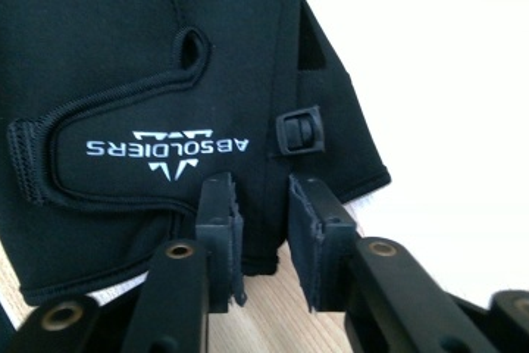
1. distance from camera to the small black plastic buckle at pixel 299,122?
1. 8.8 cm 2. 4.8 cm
1. 8.8 cm
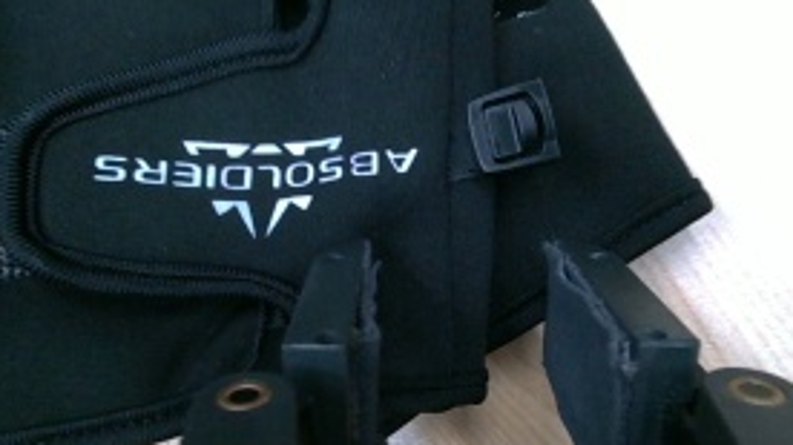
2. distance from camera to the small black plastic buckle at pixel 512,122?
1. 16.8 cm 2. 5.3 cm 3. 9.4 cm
3. 9.4 cm
